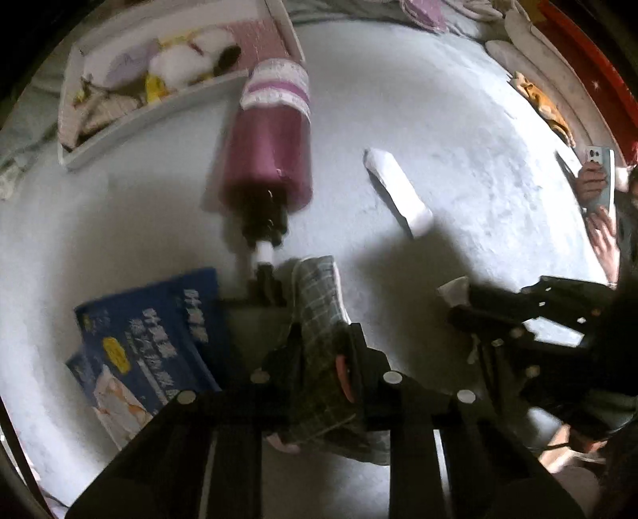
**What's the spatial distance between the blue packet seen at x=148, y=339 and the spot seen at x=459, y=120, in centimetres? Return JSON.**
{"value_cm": 35.5}

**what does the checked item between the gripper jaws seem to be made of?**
It looks like woven fabric.

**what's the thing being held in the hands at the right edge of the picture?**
It's a smartphone.

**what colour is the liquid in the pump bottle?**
Dark pink to purple

